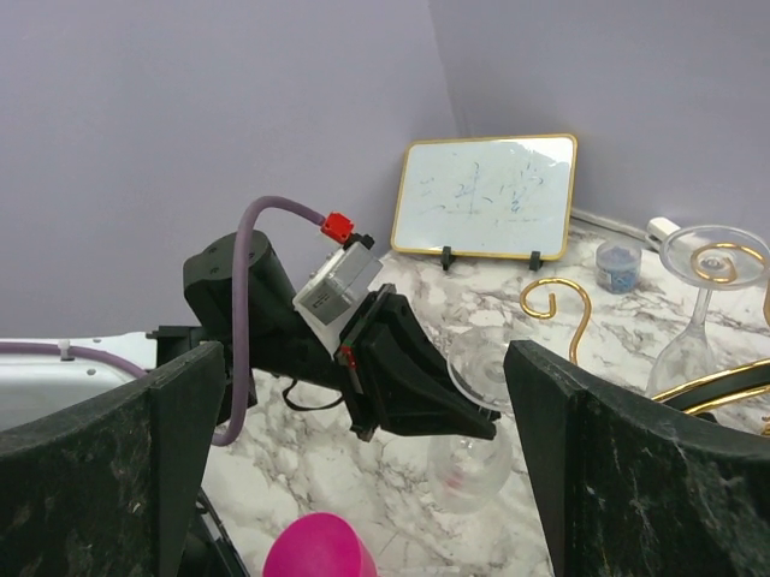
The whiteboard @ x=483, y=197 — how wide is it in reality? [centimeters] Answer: approx. 20.8 cm
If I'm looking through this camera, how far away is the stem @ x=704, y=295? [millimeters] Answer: approx. 353 mm
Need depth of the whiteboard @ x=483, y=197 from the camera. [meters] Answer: approx. 0.800 m
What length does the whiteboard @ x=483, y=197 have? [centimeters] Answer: approx. 29.6 cm
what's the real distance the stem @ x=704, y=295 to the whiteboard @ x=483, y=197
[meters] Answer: approx. 0.481 m
